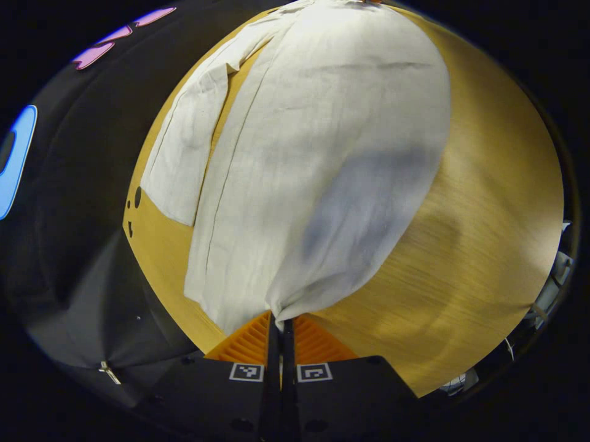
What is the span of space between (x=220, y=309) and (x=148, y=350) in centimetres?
51.9

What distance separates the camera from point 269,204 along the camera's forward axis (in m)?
0.14

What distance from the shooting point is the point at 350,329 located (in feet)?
0.35

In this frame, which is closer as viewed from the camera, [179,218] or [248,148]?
[248,148]

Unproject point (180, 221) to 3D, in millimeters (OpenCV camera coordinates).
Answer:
(-145, 1, 220)

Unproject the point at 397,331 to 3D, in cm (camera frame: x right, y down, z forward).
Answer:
(6.4, 7.5, 9.0)

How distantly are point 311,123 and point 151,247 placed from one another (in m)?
0.33

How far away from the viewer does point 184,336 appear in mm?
458

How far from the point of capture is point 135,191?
36.4 cm

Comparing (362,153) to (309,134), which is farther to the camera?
(309,134)

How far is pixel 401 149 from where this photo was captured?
96mm

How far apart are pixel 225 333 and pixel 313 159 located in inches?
7.89

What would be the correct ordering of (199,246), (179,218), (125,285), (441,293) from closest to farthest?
(441,293) → (199,246) → (179,218) → (125,285)

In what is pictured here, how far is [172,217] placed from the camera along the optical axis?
234mm

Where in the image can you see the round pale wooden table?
(492, 203)

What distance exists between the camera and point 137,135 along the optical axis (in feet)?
1.18

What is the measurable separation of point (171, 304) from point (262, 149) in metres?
0.27

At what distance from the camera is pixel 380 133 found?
103mm
